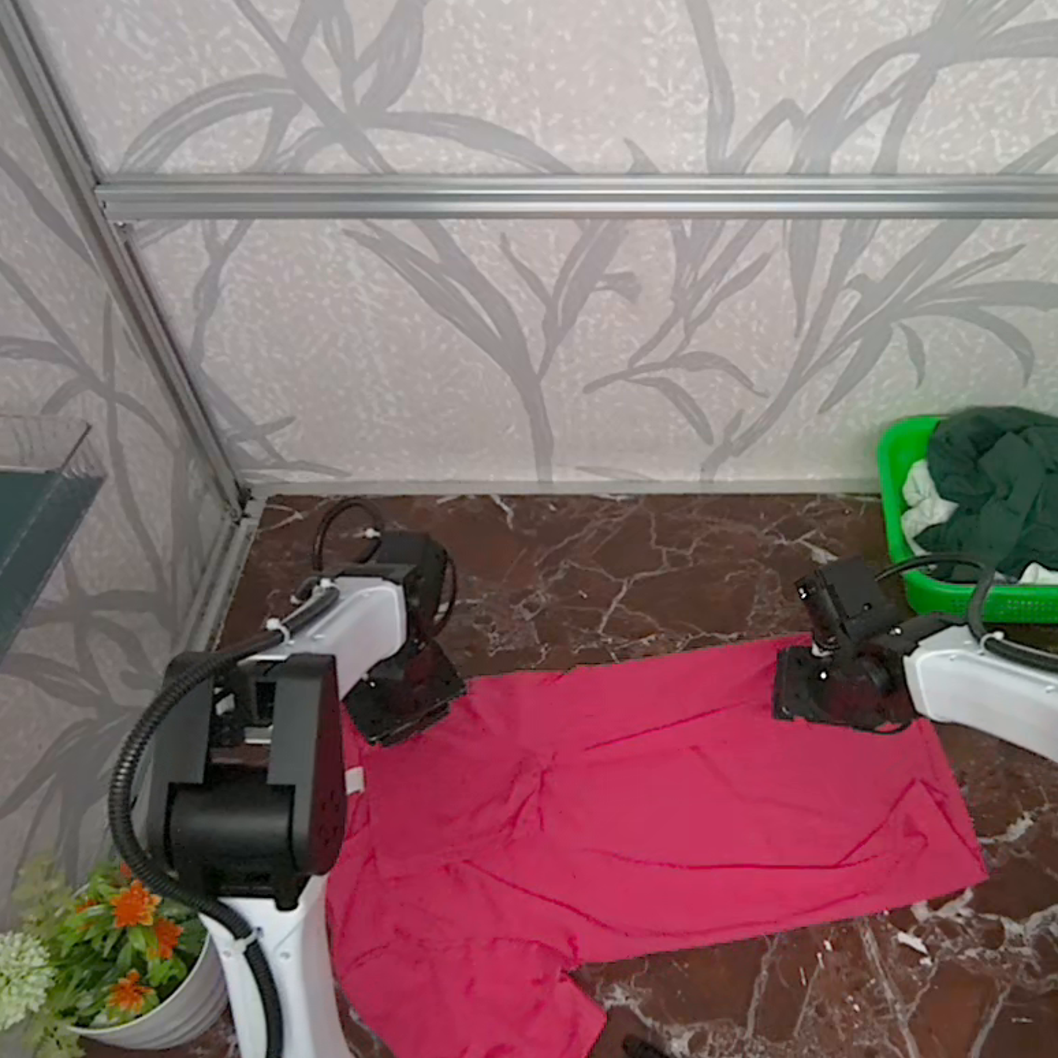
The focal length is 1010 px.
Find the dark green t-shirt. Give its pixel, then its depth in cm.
(1028, 487), 106.5 cm
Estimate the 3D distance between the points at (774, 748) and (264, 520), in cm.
67.7
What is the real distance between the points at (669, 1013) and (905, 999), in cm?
20.1
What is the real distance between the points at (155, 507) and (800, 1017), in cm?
86.4
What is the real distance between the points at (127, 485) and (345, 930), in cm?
53.2
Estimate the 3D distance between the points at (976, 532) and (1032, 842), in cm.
33.3
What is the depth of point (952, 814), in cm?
95.4
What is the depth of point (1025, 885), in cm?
92.2
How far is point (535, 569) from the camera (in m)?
1.171
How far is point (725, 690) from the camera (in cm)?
105.5
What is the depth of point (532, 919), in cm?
89.1
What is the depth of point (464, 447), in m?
1.241
